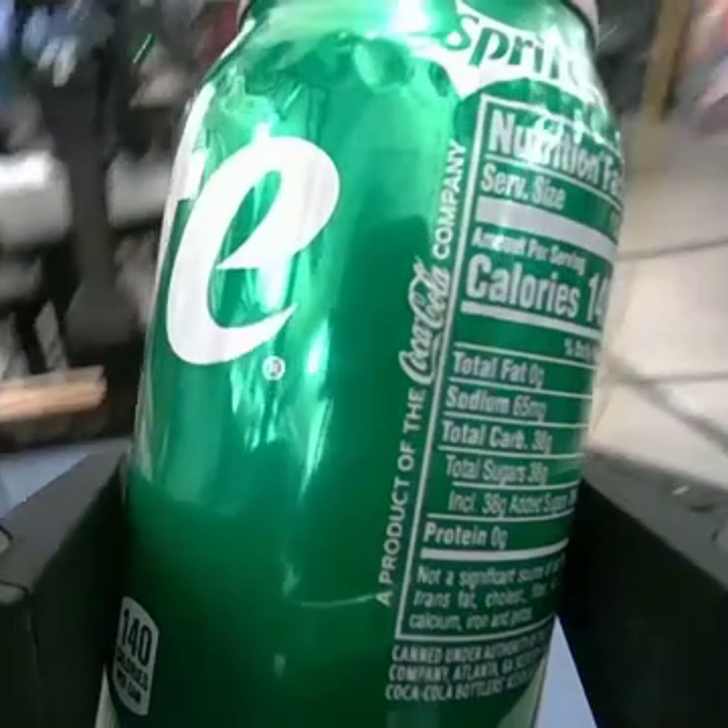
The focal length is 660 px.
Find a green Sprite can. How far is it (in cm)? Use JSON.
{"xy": [393, 215], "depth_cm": 7.1}
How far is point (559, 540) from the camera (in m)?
0.082
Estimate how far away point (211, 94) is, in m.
0.082
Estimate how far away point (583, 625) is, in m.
0.084
